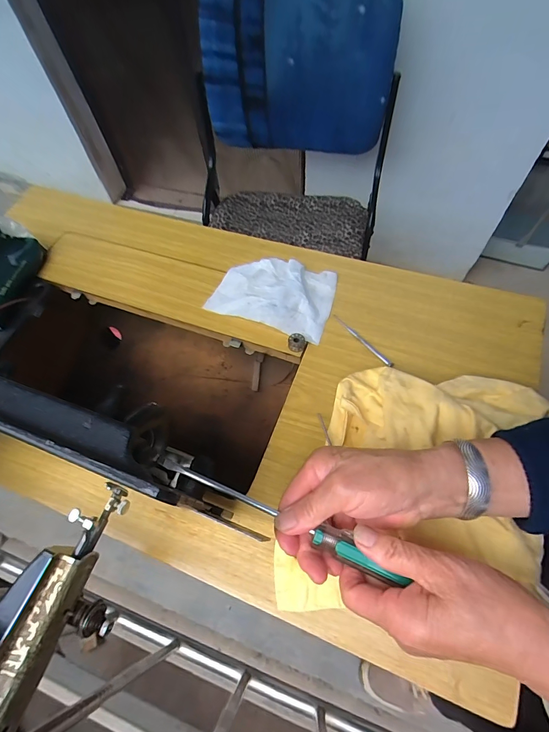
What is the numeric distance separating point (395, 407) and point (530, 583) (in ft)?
0.595

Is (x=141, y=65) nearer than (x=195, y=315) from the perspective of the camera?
No

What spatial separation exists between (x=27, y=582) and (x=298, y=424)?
10.35 inches

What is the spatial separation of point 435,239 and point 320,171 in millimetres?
489

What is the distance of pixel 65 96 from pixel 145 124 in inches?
10.50

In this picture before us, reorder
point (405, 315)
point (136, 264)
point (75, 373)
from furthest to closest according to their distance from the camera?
point (75, 373)
point (136, 264)
point (405, 315)

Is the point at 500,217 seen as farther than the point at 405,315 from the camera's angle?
Yes

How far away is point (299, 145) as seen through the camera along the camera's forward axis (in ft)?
3.163

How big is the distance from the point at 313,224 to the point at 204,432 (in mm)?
675

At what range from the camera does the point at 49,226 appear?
57.6cm

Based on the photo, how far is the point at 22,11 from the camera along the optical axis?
3.585 feet

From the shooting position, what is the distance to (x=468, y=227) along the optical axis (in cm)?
123.6

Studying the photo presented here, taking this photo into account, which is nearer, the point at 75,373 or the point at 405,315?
the point at 405,315

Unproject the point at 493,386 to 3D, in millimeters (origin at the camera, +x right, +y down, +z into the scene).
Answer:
(226, 22, 379)

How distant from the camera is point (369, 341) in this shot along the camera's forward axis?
1.450 feet

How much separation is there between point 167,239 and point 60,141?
4.288ft

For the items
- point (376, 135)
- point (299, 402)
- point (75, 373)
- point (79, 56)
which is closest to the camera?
point (299, 402)

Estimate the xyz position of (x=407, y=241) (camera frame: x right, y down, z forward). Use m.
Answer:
(0.465, -0.435, 1.293)

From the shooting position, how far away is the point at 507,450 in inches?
10.74

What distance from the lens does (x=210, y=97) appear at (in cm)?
89.4

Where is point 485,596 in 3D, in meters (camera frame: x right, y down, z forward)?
(0.125, 0.137, 0.213)

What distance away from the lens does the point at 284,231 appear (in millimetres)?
1010

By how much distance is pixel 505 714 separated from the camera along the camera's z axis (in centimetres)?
26.8
